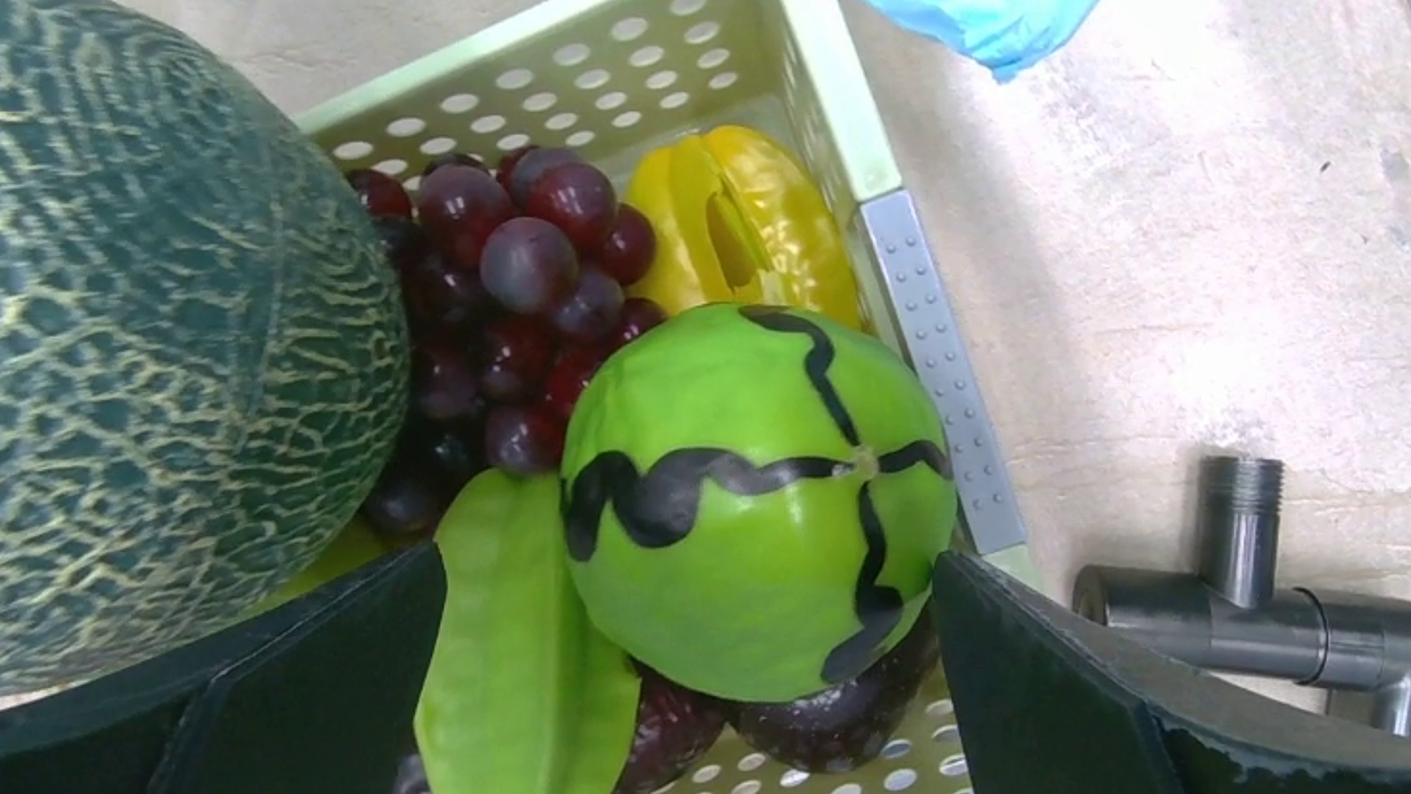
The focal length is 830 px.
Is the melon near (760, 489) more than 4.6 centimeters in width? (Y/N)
Y
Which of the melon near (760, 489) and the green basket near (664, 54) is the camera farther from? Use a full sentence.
Of the melon near (760, 489) and the green basket near (664, 54), the more remote from the camera is the green basket.
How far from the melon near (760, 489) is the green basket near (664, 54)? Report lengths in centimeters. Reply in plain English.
Straight-line distance, the green basket near (664, 54) to the melon near (760, 489): 13 centimeters.
